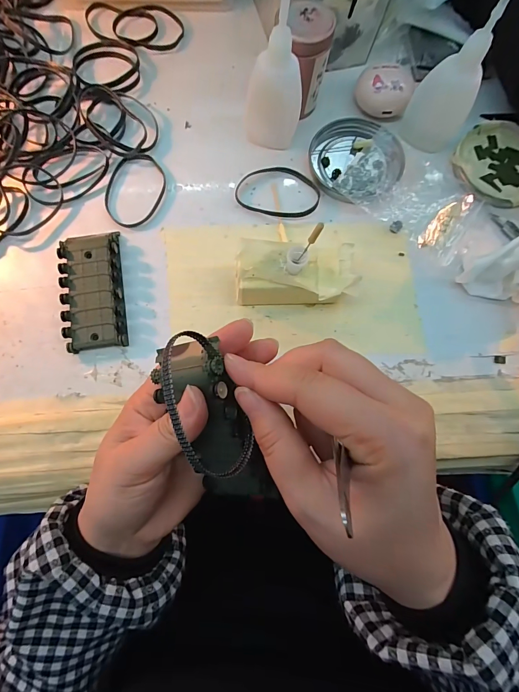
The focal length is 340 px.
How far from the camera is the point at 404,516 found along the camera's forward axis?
0.133 meters

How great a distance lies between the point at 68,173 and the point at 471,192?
0.339 m

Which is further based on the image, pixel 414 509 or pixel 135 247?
pixel 135 247

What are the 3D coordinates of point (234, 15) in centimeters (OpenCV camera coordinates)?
(-2.6, -32.2, 33.7)

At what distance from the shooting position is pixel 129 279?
26.5cm

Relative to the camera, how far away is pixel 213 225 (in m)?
0.283

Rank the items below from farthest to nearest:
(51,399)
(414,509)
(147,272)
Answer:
(147,272), (51,399), (414,509)

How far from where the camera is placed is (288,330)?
0.865 feet

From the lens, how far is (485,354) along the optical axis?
27.0 cm

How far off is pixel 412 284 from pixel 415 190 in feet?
0.267

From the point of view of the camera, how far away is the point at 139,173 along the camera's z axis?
290 millimetres

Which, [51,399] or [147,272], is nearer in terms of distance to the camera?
[51,399]

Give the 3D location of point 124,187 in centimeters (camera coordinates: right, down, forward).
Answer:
(-11.5, -13.4, 28.5)

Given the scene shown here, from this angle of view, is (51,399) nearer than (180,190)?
Yes

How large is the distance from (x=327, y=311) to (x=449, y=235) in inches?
4.63

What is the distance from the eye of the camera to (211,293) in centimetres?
26.7

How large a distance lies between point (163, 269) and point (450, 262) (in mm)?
227

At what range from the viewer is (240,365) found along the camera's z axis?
160mm

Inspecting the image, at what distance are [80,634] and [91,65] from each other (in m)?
0.462

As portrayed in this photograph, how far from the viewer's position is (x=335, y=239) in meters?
0.249

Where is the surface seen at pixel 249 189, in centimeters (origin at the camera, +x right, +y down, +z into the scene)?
(-1.0, -13.3, 29.4)

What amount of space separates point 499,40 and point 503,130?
85 mm

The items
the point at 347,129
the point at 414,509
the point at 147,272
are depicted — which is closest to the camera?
the point at 414,509
